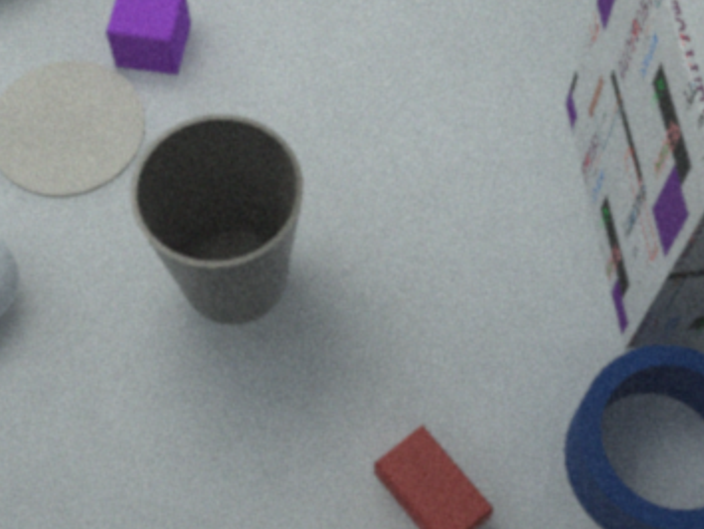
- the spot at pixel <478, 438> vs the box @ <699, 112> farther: the spot at pixel <478, 438>
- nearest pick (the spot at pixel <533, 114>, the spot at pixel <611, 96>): the spot at pixel <611, 96>
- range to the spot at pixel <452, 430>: 27 inches
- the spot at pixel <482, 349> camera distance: 28 inches
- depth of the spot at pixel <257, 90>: 31 inches
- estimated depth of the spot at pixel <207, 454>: 27 inches
